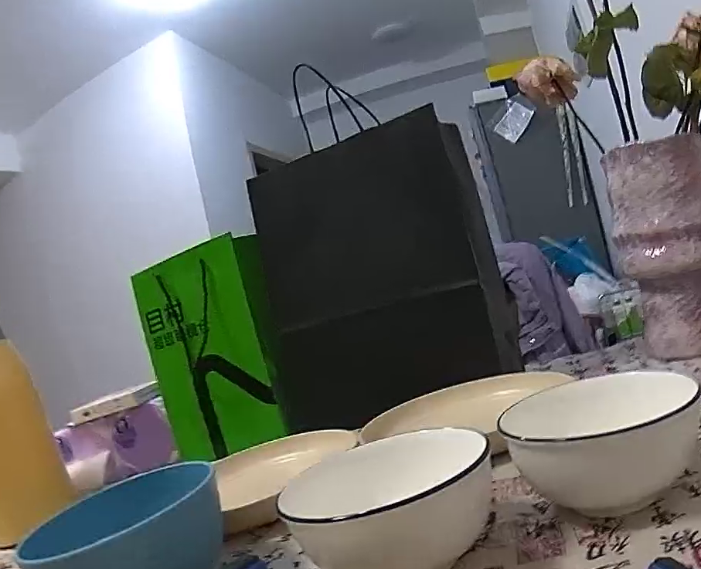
Input: how far away is pixel (175, 156) from the camera in this shot
Tell me briefly.
Output: 325 cm.
Input: how far away is pixel (228, 88) from the camera in this shot
Tell me briefly.
Output: 395 cm.
Input: how far away is pixel (70, 31) from the camera in this shot
Tell me briefly.
Output: 283 cm.
Input: how far away is pixel (81, 183) from the camera in this shot
Tell me briefly.
Output: 344 cm.
Input: how far away is pixel (191, 59) from the camera in this shot
Tell me briefly.
Output: 346 cm.
